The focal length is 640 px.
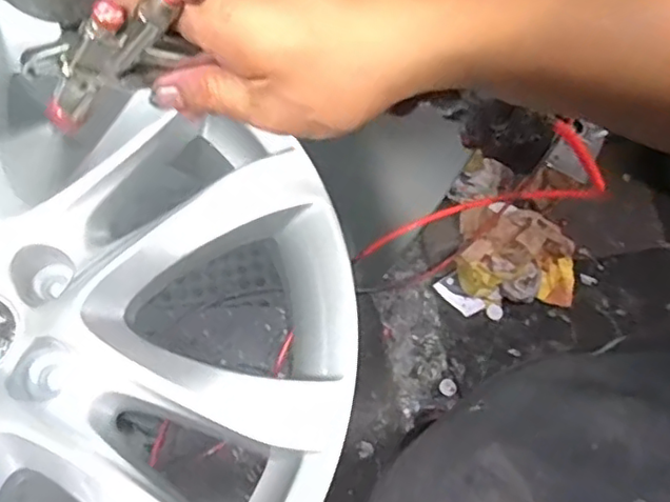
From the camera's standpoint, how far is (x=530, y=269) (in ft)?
5.091

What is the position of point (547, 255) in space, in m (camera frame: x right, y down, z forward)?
(0.509, 0.010, 1.550)

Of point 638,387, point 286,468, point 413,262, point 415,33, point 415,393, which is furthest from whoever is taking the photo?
point 413,262

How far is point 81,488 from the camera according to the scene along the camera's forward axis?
404mm

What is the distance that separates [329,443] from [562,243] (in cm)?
125.9

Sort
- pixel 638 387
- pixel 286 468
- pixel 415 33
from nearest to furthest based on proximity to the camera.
pixel 415 33, pixel 638 387, pixel 286 468

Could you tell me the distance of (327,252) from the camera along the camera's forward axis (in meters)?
0.466

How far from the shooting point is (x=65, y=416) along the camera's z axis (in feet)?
1.351

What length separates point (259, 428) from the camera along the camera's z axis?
1.350 ft

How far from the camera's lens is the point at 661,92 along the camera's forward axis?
0.295 meters

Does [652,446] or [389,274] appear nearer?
[652,446]

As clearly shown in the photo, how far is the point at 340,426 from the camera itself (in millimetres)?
417

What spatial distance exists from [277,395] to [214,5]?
0.254m

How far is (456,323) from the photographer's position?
152.5 cm

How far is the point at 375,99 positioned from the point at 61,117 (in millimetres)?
152

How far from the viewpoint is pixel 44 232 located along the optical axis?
44.8 cm

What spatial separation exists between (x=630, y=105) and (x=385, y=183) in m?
0.980

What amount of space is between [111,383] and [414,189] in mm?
900

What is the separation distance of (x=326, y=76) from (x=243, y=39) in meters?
0.036

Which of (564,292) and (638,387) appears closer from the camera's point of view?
(638,387)

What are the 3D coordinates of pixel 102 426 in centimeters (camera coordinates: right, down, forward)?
(-15.1, 11.4, 41.9)

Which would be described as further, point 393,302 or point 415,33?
point 393,302

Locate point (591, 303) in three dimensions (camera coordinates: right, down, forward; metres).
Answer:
(0.624, 0.128, 1.577)
